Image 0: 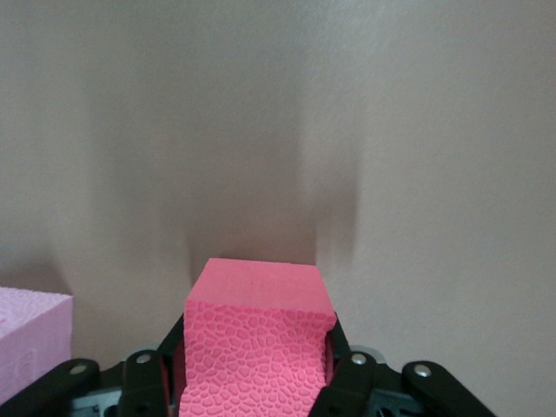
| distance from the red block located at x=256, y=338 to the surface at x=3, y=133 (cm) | 17.7 |
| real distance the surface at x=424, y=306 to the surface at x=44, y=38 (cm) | 25.1 |
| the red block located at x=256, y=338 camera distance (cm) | 12.8 |
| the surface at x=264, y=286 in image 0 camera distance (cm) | 14.9 |
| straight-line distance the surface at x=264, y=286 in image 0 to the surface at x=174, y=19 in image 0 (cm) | 14.2 |
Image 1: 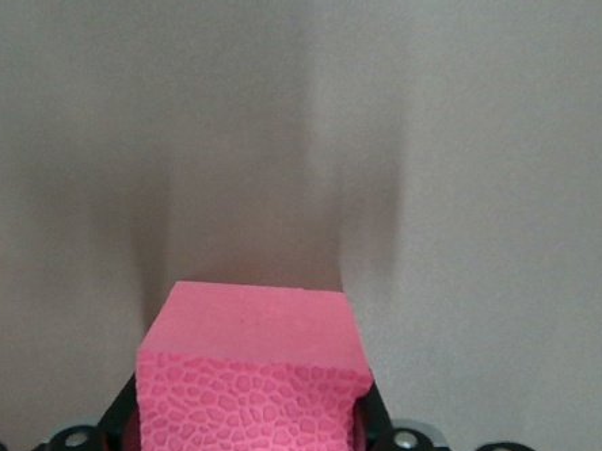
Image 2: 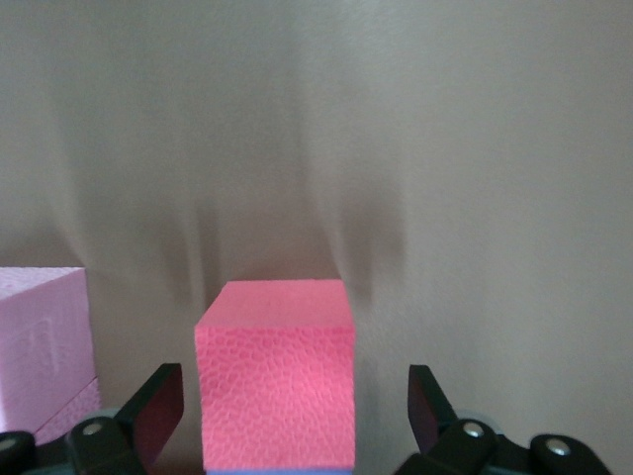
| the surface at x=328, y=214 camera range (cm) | 19.4 |
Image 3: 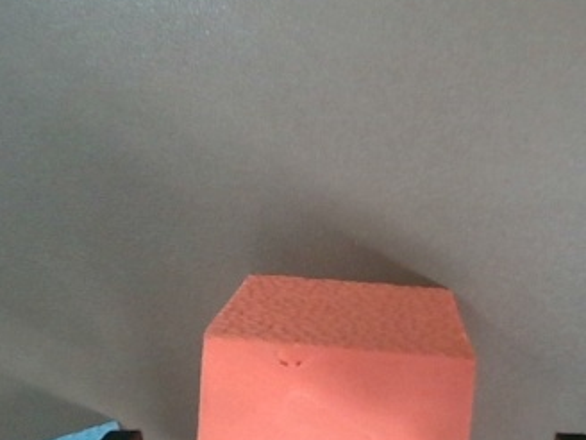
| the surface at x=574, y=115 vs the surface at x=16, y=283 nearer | surface at x=574, y=115 |
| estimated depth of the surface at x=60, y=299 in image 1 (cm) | 18.6 |
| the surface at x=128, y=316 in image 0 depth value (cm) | 19.6 |
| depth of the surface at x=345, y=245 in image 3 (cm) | 20.4 |
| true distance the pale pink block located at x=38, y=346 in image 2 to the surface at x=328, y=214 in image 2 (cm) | 14.3 |
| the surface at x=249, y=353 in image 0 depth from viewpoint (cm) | 12.9 |
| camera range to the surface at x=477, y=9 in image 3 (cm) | 19.0 |
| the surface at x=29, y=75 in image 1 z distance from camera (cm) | 17.1 |
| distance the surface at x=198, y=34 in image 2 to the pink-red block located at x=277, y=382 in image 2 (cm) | 15.8 |
